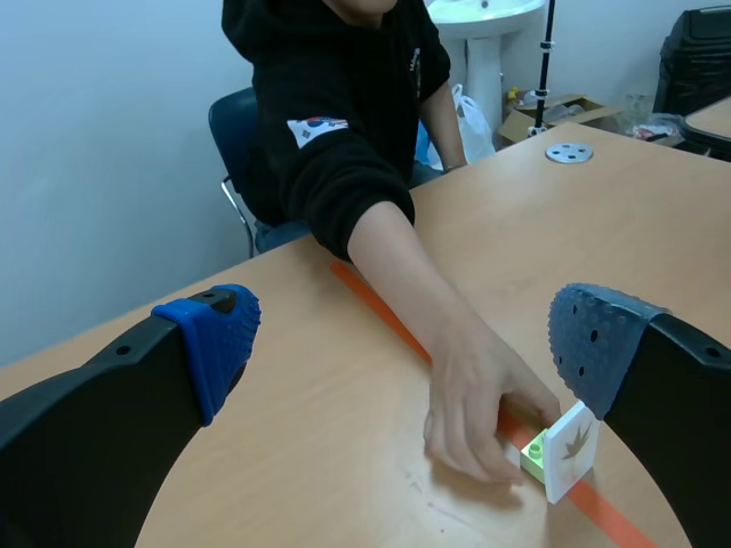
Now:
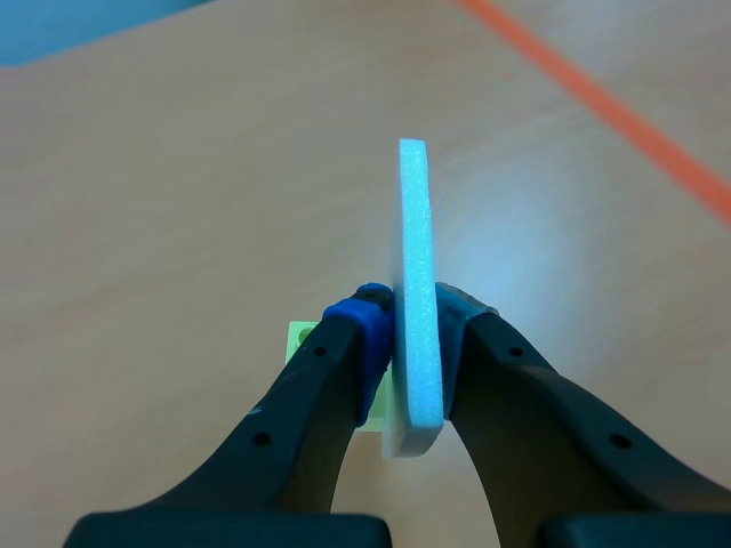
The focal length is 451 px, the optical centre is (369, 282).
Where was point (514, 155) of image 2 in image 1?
[361, 375]
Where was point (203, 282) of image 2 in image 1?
[180, 474]
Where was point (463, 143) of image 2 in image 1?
[333, 370]
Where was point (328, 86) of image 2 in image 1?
[258, 340]
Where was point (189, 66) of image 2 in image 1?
hidden
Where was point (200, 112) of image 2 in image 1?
hidden
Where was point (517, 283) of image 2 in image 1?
[356, 454]
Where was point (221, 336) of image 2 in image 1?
[189, 506]
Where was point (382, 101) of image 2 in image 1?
[289, 347]
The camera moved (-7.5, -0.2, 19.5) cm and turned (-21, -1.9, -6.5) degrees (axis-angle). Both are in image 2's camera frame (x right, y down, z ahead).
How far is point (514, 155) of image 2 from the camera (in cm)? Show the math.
Match in image 1: (361, 375)
Lens distortion: small
Without the rotation = (361, 375) rotated by (21, 1.9, 6.5) degrees = (375, 207)
Disparity in x = 375 − 514 = -139 px
Pixels from centre = 375 − 369 = 6 px
Depth = (focal length × move right − pixels from centre × move ahead) ÷ disparity = (451 × (-7.5) − 6 × 19.5) ÷ (-139) = (-3382.5 − 117) ÷ (-139) = -3499.5 ÷ (-139) = 25.2 cm
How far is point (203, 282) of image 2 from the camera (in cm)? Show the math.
Match in image 1: (180, 474)
Lens distortion: small
Without the rotation = (180, 474) rotated by (21, 1.9, 6.5) degrees = (200, 278)
Disparity in y = 278 − 282 = -4 px, too small to triangulate
Depth ≈ 22.6 cm
